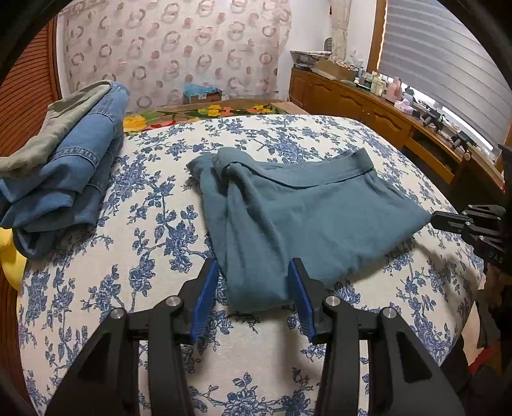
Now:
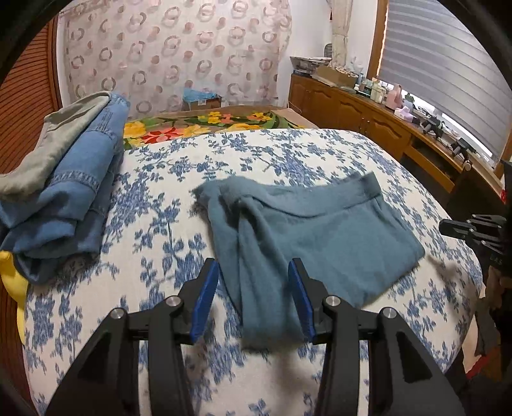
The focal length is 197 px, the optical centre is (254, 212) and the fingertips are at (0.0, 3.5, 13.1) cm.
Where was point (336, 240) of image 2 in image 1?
[327, 209]
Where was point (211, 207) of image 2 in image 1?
[203, 179]
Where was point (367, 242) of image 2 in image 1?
[359, 211]
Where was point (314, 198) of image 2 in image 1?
[305, 172]
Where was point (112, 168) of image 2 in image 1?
[112, 150]
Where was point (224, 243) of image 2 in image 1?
[214, 211]
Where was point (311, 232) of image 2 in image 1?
[301, 201]
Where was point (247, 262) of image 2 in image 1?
[234, 226]
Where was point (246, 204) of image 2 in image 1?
[235, 169]
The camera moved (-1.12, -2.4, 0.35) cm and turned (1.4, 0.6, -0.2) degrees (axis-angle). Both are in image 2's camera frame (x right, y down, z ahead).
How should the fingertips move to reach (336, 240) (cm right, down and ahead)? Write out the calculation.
Match in image 1: (327, 209)
Lens distortion: too large to triangulate
Estimated depth ≈ 17.5 cm
Right of the camera ≈ 7.8 cm
Down from the camera ≈ 2.6 cm
From the fingertips = (right, down, depth) − fingertips = (7.8, 2.6, 17.5) − (0.0, 3.5, 13.1) = (7.8, -0.9, 4.4) cm
Between the fingers? no
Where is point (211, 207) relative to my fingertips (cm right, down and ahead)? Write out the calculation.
Match in image 1: (203, 179)
Lens distortion: too large to triangulate
Estimated depth ≈ 17.7 cm
Right of the camera = (x − centre x) × depth / focal length = (211 − 254) × 17.7 / 197 = -3.9 cm
Down from the camera = (y − centre y) × depth / focal length = (207 − 212) × 17.7 / 197 = -0.4 cm
From the fingertips = (right, down, depth) − fingertips = (-3.9, -0.4, 17.7) − (0.0, 3.5, 13.1) = (-3.9, -3.9, 4.6) cm
Between the fingers? no
